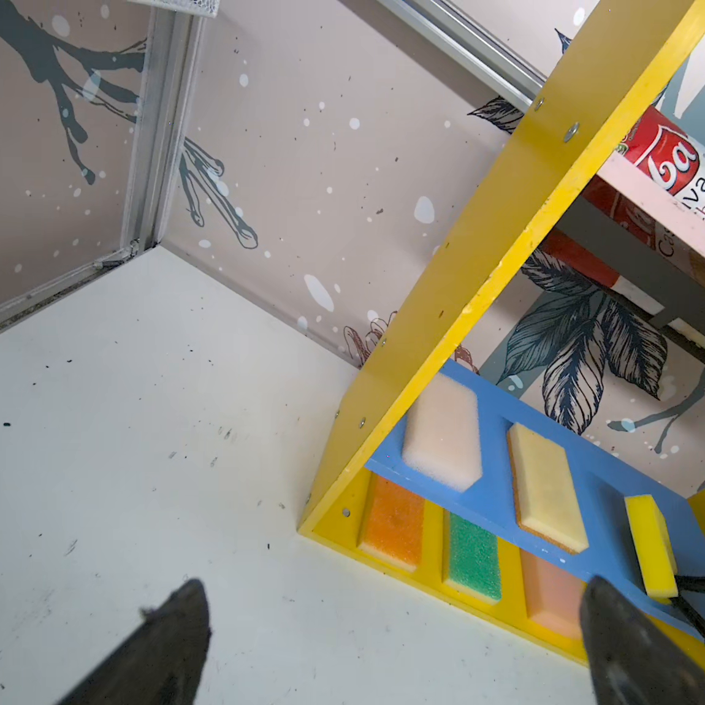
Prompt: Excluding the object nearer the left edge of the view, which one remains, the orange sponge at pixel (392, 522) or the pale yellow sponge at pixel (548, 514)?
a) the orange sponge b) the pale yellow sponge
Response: b) the pale yellow sponge

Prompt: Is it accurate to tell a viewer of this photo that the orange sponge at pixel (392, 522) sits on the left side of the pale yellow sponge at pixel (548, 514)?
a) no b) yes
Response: b) yes

